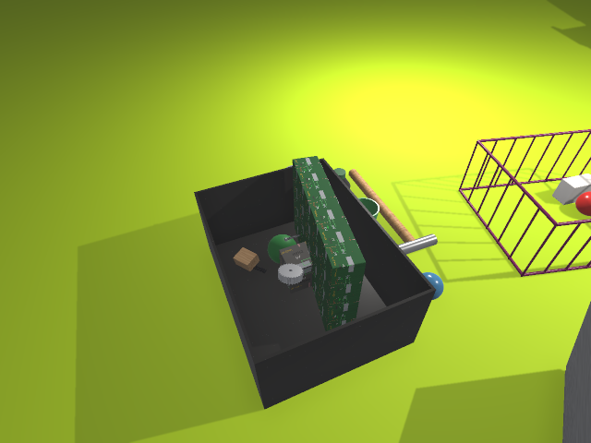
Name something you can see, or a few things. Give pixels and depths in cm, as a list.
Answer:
- hammer [392, 220]: 89.2 cm
- gear [290, 273]: 67.9 cm
- box [327, 244]: 58.8 cm

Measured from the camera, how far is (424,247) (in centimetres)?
84.2

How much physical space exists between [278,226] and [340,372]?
15.56 inches

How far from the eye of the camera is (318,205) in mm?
657

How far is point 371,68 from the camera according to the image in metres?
1.633

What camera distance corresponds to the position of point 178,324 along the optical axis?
2.375 ft

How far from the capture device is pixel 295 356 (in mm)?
523

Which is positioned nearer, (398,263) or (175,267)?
(398,263)

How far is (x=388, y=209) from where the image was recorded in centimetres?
92.0

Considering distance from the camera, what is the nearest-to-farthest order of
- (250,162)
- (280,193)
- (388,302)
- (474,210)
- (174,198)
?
(388,302) < (280,193) < (474,210) < (174,198) < (250,162)

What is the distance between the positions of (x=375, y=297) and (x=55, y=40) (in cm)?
227.7

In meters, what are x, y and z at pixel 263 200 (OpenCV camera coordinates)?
(-0.074, -0.048, 0.840)

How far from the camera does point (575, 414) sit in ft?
1.668

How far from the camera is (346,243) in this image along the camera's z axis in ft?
1.933

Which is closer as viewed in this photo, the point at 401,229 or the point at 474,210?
the point at 401,229

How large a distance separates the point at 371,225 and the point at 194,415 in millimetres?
455

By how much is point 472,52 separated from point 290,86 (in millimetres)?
944

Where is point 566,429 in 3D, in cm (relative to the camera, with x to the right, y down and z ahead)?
(41.2, 31.7, 55.1)
